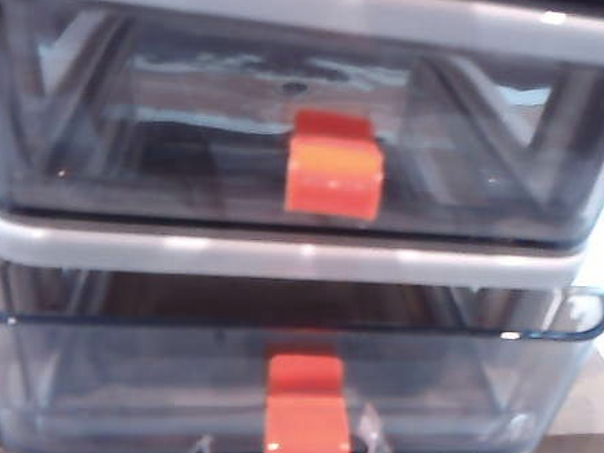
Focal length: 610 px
Q: What's the z-distance of the red handle at (306,440) from the camera? Answer in centimetres. Round it. Number only.
A: 12
Q: What's the z-distance of the point at (451,219) from the camera? Answer in centimetres. Round it. Number only.
A: 13
Q: What's the z-distance of the point at (382,244) from the camera? Answer in centimetres. Round it. Number only.
A: 13
